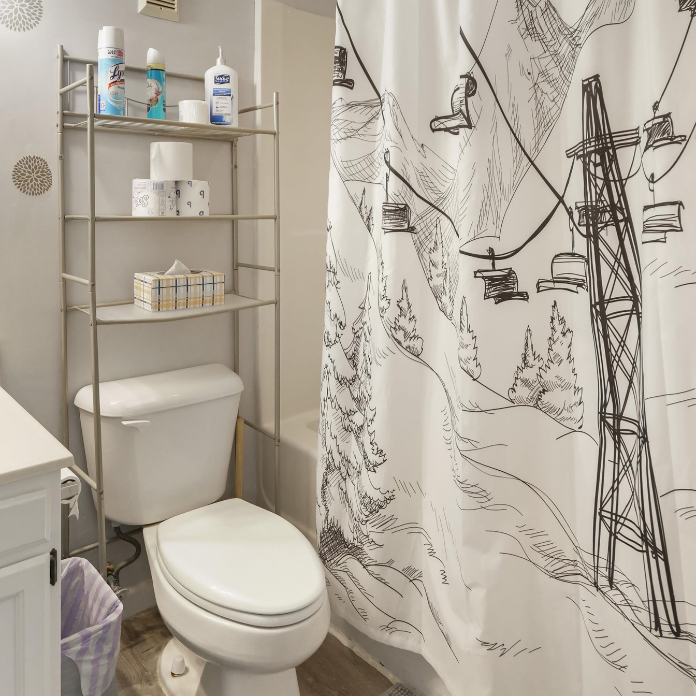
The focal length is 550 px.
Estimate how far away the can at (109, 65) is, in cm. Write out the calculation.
Edges: (111, 26), (110, 114)
Real span ≈ 23.7 cm
Apparent span = √((111 − 110)² + (114 − 26)²) = 88 px
Depth = focal length × real span ÷ apparent span = 550 × 23.7 ÷ 88 = 148.1 cm
